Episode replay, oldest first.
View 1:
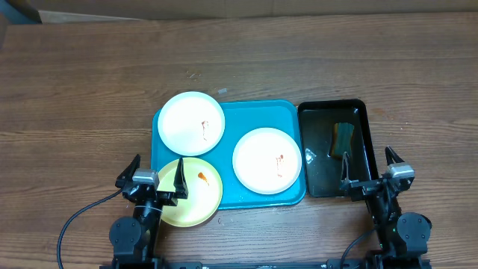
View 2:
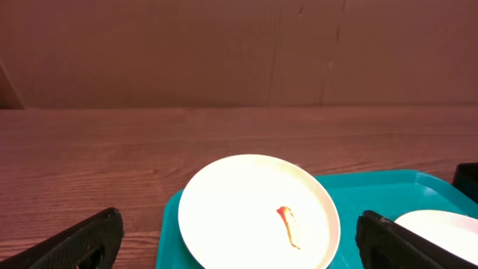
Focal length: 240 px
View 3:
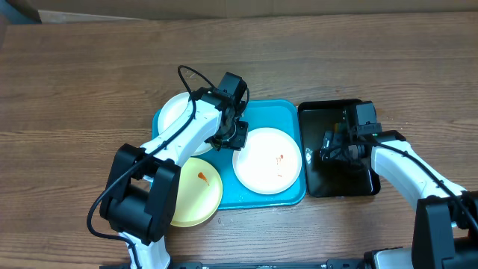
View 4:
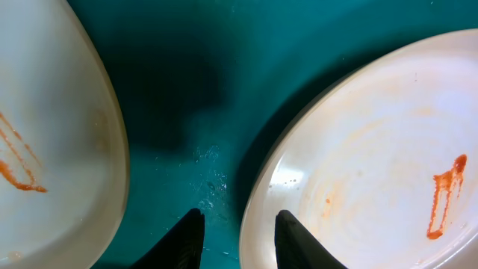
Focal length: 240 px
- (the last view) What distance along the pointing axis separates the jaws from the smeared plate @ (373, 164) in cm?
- roughly 3.8cm
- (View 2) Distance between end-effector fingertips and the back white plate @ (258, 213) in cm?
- roughly 22.1cm
